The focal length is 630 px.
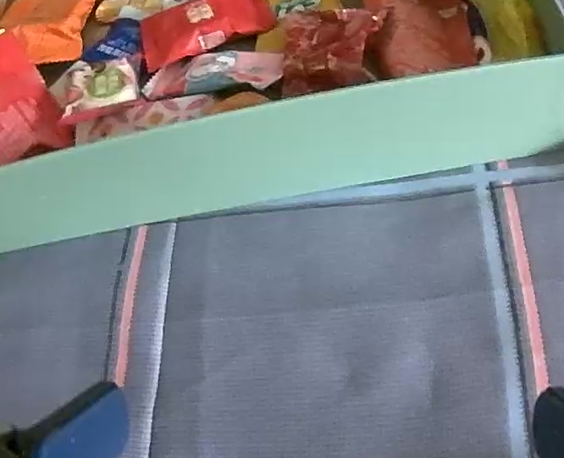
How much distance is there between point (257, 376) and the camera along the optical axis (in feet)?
0.779

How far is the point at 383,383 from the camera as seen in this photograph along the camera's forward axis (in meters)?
0.225

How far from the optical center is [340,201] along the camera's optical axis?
0.274 m

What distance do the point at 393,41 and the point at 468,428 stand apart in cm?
18.1

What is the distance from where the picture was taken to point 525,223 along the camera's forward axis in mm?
247

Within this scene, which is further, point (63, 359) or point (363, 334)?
point (63, 359)

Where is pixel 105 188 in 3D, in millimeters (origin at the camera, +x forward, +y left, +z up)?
(266, 77, 18)

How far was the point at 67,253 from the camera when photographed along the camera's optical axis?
292 mm

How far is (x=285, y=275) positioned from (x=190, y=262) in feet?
0.144

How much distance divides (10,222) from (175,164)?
0.092 meters

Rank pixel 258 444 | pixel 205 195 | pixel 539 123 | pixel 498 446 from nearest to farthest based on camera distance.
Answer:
1. pixel 498 446
2. pixel 258 444
3. pixel 539 123
4. pixel 205 195

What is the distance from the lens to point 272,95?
30.0 cm

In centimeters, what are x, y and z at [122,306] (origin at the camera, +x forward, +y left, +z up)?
(26.8, 7.0, -3.3)

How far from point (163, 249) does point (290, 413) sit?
99 mm

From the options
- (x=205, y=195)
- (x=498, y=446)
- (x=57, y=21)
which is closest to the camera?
(x=498, y=446)

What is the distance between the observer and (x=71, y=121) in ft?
0.950

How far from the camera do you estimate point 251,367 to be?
240mm

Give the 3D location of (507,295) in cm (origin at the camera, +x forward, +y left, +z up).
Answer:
(23.2, -8.7, -2.6)

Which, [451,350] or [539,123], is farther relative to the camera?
[539,123]

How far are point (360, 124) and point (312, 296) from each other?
7.1 cm

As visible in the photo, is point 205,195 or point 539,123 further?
point 205,195

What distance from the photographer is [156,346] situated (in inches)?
10.01

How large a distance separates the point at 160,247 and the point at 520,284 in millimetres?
156
